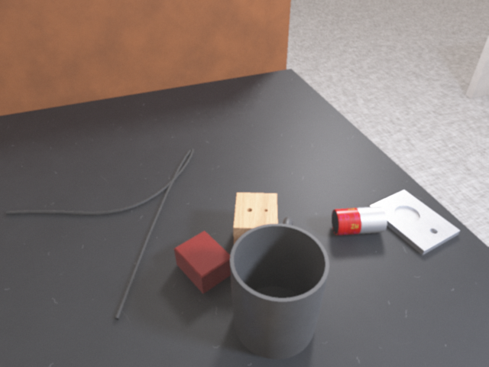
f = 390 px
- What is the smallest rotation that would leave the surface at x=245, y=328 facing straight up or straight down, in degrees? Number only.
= 89
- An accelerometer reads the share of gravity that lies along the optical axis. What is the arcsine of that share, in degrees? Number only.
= 40
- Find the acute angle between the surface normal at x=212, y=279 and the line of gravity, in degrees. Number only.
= 90
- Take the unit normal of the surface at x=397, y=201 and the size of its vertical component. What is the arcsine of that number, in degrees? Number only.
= 89
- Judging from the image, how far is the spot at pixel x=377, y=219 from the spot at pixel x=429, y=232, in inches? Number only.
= 3
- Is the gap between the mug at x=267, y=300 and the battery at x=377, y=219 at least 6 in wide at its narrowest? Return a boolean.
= false
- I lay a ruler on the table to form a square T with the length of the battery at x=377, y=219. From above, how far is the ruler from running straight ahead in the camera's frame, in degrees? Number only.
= 5
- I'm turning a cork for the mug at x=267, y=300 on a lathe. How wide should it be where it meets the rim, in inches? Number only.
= 3
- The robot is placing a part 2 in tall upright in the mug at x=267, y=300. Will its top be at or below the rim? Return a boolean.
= true
